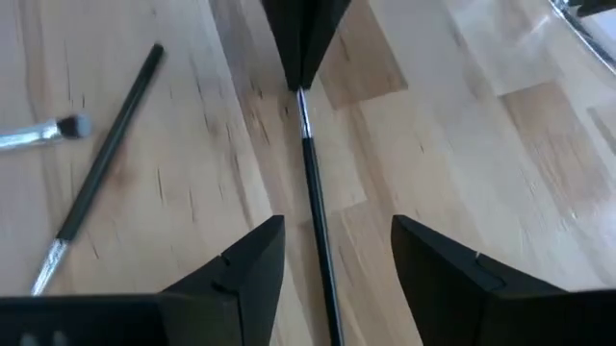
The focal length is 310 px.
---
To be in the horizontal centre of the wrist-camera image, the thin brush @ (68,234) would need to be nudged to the right.
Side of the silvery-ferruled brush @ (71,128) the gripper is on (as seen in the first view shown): right
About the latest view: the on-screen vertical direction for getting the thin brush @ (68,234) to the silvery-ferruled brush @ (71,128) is up
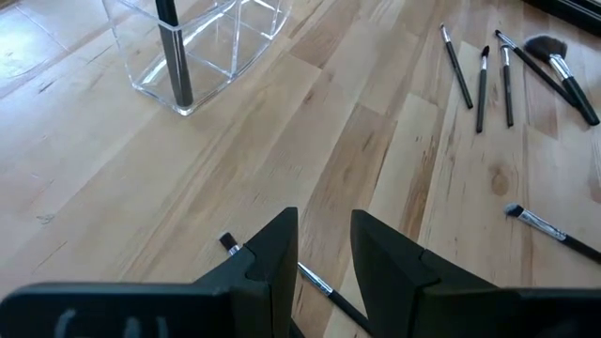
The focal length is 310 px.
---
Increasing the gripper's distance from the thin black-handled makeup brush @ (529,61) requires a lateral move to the left.
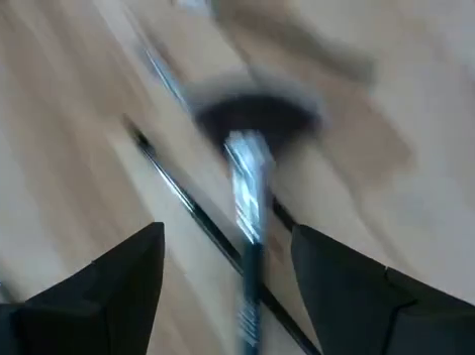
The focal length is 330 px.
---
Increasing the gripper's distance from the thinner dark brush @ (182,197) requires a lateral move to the right.
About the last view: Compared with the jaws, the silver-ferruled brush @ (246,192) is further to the right in the image.
